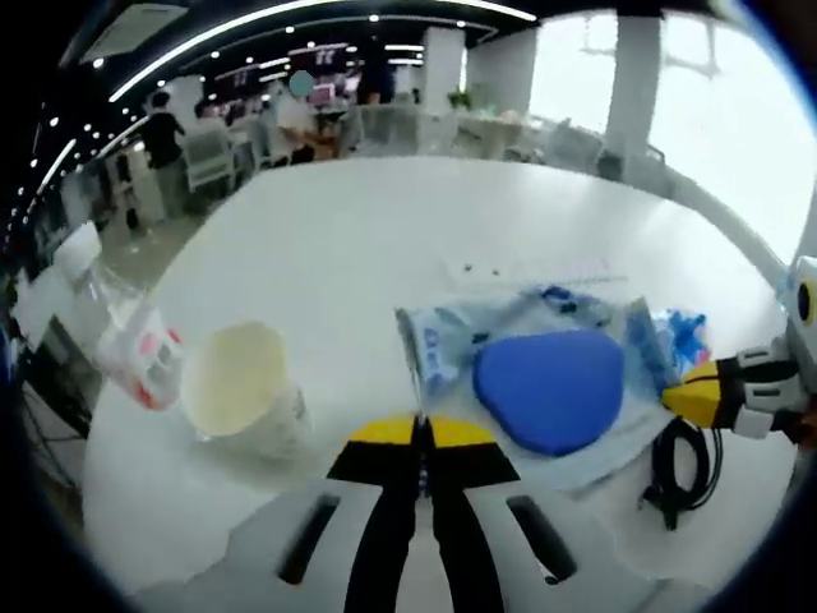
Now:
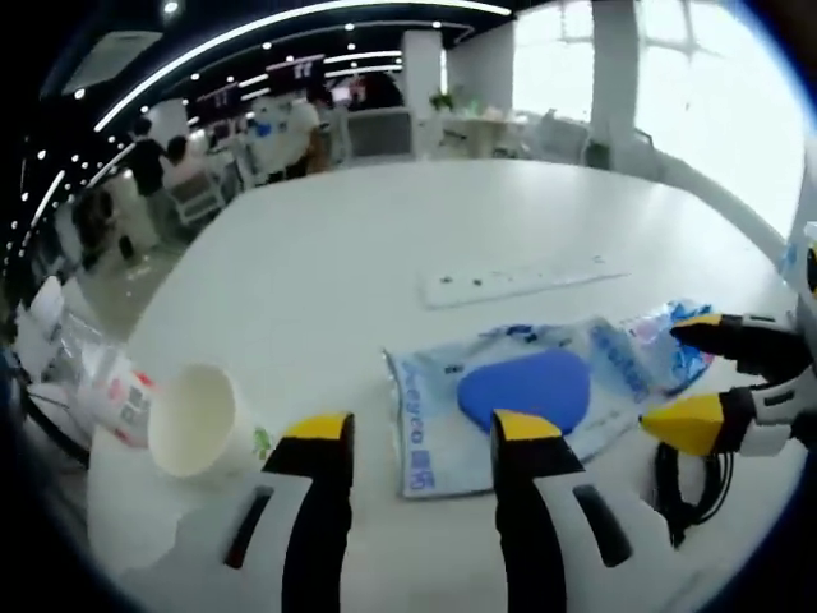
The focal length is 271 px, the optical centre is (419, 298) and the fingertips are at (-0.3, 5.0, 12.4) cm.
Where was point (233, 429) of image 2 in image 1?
[280, 389]
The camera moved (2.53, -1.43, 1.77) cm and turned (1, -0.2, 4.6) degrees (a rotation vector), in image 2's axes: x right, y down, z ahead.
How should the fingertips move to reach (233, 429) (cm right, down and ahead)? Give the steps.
In image 1: (280, 389)
Lens distortion: too large to triangulate
Depth: about 9.8 cm
Right of the camera: about -9.0 cm
Down from the camera: about 6.4 cm
From the fingertips = (right, down, depth) - fingertips = (-9.0, 6.4, 9.8) - (-0.3, 5.0, 12.4) = (-8.7, 1.4, -2.6) cm
Is that point where the fingertips would close? no
